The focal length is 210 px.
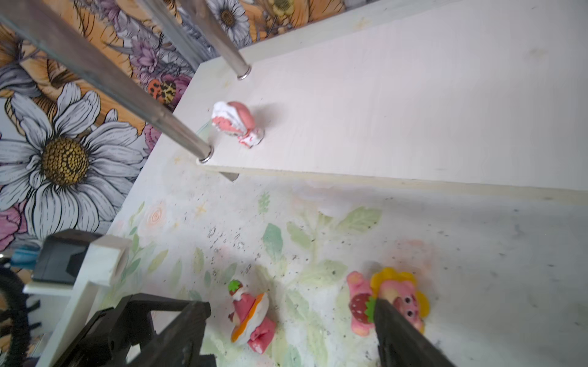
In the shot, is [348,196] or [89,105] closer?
[348,196]

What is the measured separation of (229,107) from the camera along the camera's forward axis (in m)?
0.231

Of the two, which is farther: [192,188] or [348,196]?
[192,188]

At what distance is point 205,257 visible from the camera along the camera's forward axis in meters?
0.330

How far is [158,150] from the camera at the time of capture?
0.565 meters

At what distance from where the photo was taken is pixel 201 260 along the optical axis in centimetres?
33.1

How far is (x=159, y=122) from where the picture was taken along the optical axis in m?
0.257

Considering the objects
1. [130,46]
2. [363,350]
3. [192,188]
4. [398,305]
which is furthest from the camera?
[130,46]

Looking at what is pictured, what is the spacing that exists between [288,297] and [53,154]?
0.605 metres

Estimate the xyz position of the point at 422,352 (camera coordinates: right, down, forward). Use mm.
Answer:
(41, 45, 62)

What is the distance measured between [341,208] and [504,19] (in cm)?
21.8

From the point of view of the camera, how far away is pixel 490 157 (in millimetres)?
148

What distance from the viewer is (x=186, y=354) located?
7.7 centimetres

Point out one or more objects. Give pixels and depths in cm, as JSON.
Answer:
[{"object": "yellow-rimmed toy", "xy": [405, 294], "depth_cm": 17.1}]

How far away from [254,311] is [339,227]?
0.126 metres

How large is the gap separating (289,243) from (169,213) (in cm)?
28.9

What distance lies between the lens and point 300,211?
0.280m

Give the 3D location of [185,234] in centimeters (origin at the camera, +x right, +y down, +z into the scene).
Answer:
(-18.5, 6.9, 37.3)
